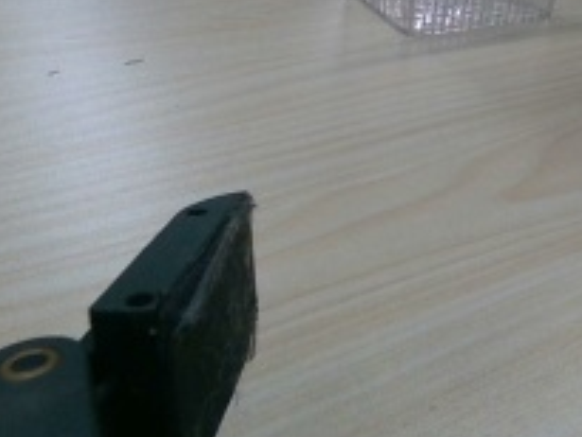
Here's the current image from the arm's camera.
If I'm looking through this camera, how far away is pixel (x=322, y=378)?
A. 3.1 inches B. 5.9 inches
B.
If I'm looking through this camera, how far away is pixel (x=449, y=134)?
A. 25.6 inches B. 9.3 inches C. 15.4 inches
B.
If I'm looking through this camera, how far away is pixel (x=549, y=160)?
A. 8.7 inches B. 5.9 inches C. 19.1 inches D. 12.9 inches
A.
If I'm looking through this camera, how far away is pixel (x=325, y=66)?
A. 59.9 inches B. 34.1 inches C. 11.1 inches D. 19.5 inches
C.
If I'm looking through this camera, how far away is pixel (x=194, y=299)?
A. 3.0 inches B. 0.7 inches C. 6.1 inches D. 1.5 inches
A.
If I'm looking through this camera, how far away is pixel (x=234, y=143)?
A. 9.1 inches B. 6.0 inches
A.
